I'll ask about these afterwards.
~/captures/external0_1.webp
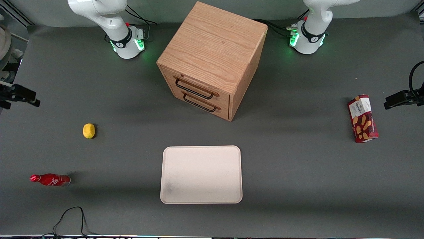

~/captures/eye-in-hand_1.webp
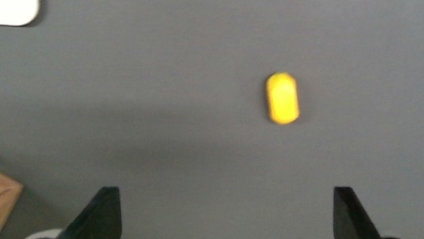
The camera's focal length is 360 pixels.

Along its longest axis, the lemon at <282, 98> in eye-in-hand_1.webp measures 0.082 meters.
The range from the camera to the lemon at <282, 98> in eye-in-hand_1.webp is 0.554 meters.
